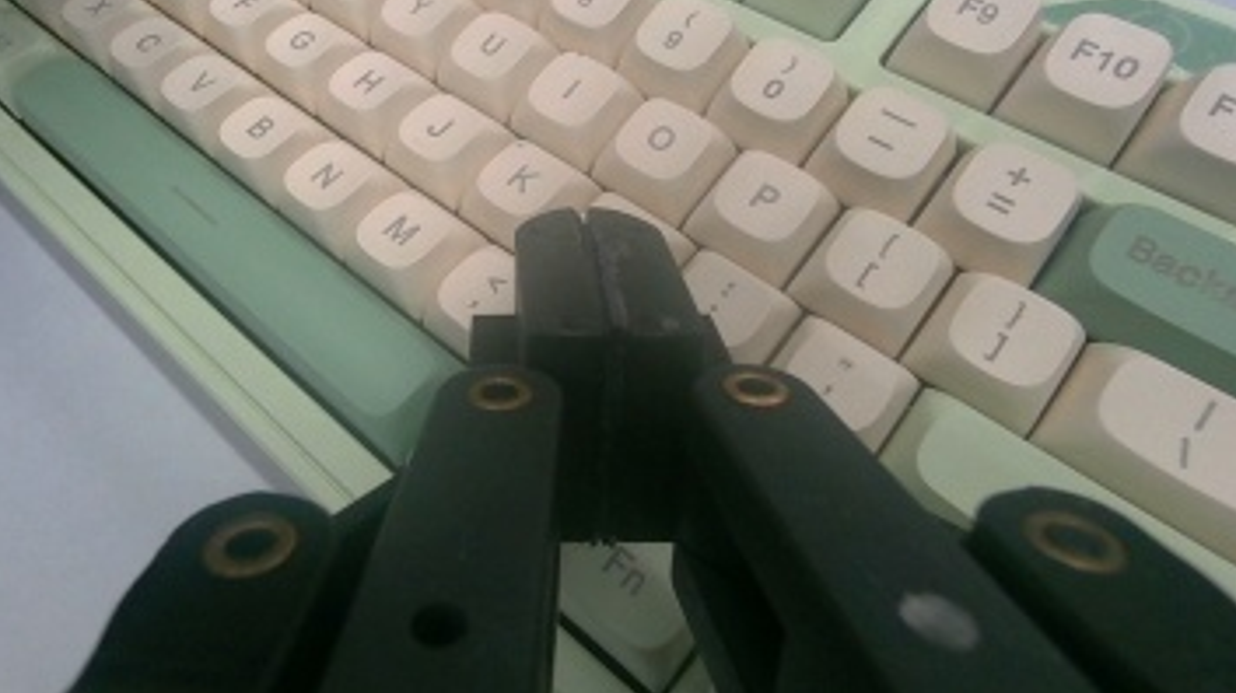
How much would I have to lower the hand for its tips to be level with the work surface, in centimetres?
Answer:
3.0
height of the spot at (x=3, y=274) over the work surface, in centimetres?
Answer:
0.0
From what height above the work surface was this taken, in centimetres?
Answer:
13.2
